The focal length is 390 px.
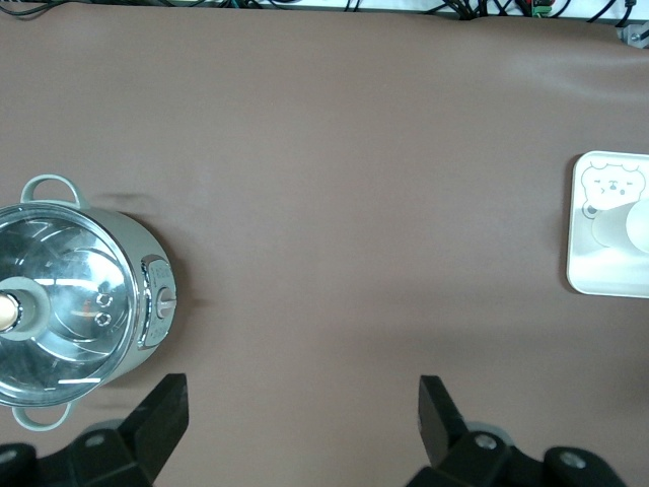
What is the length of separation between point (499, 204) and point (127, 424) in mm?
603

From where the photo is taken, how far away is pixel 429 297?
605mm

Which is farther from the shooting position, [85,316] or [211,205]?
[211,205]

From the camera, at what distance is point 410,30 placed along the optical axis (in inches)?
24.01

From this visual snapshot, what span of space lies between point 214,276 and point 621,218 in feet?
1.934

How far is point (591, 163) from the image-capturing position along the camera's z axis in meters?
0.608

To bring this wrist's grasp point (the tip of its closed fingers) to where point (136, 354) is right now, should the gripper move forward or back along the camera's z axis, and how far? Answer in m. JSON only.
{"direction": "forward", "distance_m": 0.331}

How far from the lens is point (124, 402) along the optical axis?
59.4cm

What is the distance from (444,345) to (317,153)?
1.160 feet

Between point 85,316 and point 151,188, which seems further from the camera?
point 151,188

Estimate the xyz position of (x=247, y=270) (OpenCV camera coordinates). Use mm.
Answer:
(-122, 34, 600)

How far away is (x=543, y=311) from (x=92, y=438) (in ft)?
2.110

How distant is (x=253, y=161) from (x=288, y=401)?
0.370 metres

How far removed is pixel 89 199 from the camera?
1.956 ft

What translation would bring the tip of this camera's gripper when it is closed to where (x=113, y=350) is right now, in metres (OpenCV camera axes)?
(-0.264, 0.069, 0.334)

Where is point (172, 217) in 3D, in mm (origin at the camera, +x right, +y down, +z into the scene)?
(-236, -46, 599)

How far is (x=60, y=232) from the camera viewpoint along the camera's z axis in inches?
20.50

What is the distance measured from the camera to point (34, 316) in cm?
42.4

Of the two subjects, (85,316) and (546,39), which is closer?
(85,316)

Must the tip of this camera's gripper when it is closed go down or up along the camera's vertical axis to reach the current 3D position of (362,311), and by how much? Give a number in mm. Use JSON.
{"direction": "down", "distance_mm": 36}

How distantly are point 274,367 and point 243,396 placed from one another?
0.063 meters

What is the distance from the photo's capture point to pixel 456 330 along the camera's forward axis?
0.605 meters

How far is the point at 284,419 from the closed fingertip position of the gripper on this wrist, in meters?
0.481

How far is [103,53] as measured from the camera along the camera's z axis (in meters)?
0.599

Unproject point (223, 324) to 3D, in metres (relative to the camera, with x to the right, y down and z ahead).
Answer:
(-0.159, 0.116, 0.598)
